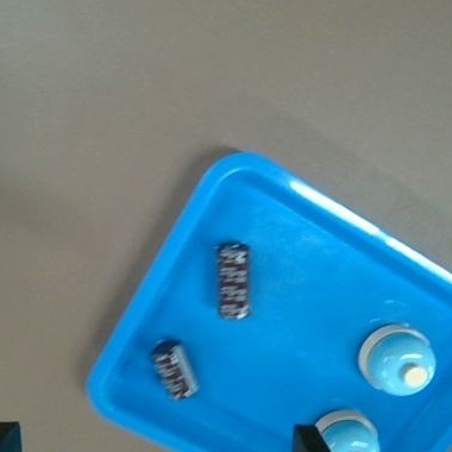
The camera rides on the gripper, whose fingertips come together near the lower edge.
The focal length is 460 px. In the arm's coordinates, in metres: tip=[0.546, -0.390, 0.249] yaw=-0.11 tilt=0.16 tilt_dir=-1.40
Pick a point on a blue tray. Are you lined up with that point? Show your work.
Blue tray: at (333, 278)
Where the gripper would land: (160, 286)
Gap right in the image ≈ 0.155 m
Gap up in the image ≈ -0.006 m
Image right, in the arm's axes = (cos(yaw), sin(yaw)) = (cos(-0.11), sin(-0.11)) = (0.994, -0.110)
Image up, in the arm's axes = (-sin(yaw), cos(yaw)) = (0.110, 0.994)
Move = gap right · image right + gap up · image up = 0.155 · (0.994, -0.110) + (-0.006) · (0.110, 0.994) = (0.153, -0.023) m
Target = tip + move = (0.546, -0.390) + (0.153, -0.023) = (0.699, -0.413) m
Distance to move = √(0.153² + (-0.023)²) = 0.155 m
Lined up (within 0.02 m)? 0.155 ≥ 0.02, so no
